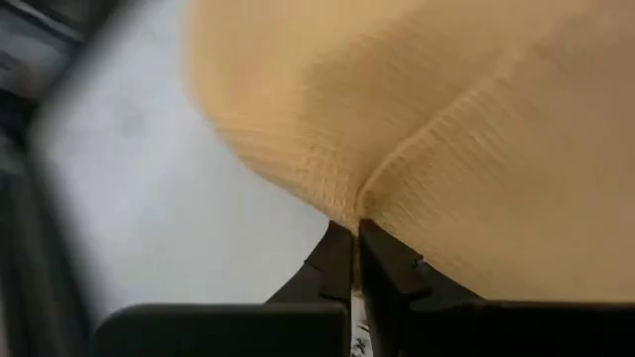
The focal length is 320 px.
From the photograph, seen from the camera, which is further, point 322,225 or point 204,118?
point 204,118

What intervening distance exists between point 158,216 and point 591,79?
0.246m

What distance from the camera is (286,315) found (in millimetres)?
35

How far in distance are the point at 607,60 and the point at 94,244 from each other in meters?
0.320

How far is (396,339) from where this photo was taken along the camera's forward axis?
6.2 cm

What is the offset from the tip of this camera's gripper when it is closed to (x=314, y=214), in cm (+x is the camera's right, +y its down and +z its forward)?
(-1.3, -0.2, 5.7)

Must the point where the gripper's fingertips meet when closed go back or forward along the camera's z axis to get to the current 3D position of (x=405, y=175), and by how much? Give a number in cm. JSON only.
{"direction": "forward", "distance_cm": 3.0}

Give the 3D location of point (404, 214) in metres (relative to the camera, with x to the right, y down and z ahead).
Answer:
(0.036, 0.014, 0.137)

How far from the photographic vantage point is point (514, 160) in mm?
129

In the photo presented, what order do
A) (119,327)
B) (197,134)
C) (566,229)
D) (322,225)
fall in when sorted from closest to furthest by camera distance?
(119,327), (566,229), (322,225), (197,134)

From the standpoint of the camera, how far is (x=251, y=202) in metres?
0.186

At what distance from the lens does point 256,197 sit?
7.31 inches

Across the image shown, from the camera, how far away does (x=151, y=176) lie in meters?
0.234

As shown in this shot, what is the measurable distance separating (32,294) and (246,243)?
188mm

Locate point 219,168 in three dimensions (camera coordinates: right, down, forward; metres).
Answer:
(-0.064, -0.009, 0.206)

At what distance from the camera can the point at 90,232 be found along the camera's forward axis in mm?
246

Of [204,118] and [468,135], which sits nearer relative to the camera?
[468,135]

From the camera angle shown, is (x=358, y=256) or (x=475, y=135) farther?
(x=475, y=135)

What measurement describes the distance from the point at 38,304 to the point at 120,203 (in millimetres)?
89

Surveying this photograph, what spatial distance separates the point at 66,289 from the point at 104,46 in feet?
0.750

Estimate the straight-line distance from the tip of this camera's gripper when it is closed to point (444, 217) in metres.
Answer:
0.048

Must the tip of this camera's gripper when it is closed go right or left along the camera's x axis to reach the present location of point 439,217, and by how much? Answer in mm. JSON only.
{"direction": "right", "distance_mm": 39}

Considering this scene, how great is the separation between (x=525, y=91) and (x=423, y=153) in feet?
0.162

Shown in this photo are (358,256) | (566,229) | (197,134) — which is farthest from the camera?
(197,134)

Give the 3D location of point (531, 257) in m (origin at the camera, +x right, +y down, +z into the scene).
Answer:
(0.079, 0.028, 0.119)

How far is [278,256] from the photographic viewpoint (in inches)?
6.63

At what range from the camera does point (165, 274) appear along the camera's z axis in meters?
0.200
